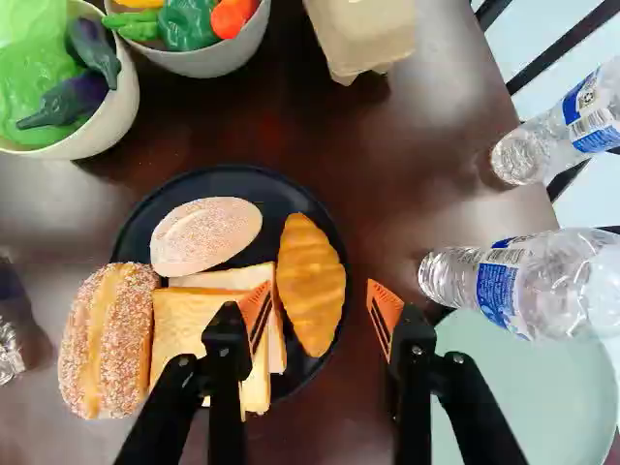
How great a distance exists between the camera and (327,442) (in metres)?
0.246

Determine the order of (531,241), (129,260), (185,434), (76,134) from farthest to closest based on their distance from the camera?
(129,260)
(76,134)
(531,241)
(185,434)

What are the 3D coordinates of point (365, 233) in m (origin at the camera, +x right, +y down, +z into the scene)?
(0.052, -0.010, 0.263)

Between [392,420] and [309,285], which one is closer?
[309,285]

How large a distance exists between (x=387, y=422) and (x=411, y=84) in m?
0.389

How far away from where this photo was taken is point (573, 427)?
0.243 m

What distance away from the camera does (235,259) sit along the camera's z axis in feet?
0.817

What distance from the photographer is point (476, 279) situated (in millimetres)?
170

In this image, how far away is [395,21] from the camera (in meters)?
0.212

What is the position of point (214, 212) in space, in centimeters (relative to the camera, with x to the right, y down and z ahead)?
(-9.5, -2.7, 20.6)

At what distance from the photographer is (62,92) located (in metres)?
0.172

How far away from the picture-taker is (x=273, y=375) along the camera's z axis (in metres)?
0.242

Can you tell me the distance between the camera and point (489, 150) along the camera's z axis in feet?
0.894

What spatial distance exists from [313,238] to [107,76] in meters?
0.221

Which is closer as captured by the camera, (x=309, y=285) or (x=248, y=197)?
(x=309, y=285)

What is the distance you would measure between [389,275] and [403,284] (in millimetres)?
18

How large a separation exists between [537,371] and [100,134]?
1.716 ft

